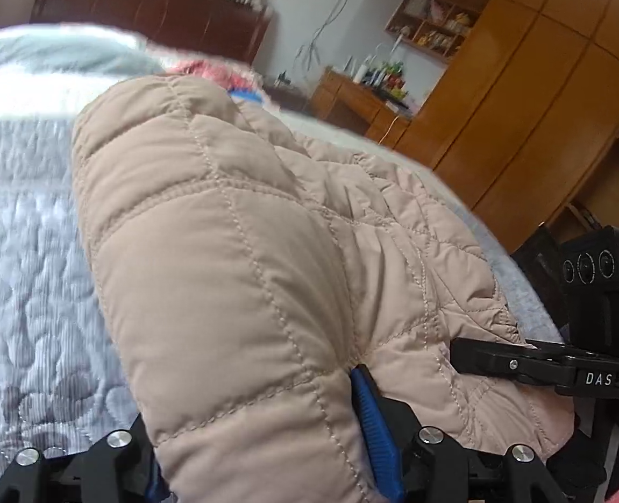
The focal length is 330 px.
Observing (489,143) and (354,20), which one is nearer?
(489,143)

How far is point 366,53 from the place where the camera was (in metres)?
2.717

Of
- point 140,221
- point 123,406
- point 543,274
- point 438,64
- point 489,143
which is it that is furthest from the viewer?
point 438,64

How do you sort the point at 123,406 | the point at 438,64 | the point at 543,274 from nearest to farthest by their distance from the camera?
1. the point at 123,406
2. the point at 543,274
3. the point at 438,64

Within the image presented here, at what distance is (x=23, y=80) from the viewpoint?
11.33 inches

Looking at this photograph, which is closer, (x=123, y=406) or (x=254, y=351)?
(x=254, y=351)

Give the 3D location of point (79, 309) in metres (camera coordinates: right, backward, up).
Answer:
(-0.123, -0.145, -0.028)

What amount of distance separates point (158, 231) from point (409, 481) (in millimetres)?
93

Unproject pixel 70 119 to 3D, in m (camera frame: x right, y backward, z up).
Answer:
(-0.244, -0.262, 0.149)

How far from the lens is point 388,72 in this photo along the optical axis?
8.969 ft

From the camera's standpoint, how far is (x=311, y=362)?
0.262 ft

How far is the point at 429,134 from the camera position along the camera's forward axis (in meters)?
1.877

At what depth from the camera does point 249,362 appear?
0.074m

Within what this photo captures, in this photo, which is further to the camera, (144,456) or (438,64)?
(438,64)

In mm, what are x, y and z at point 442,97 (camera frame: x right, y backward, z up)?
(839, -1782, 962)

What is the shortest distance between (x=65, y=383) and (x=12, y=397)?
0.029 metres

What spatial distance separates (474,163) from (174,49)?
2064mm

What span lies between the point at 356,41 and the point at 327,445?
128.20 inches

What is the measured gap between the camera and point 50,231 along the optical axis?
0.166m

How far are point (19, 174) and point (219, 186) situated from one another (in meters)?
0.218

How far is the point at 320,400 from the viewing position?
0.075 metres

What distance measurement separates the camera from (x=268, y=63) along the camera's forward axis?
2433 millimetres

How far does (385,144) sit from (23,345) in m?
2.284
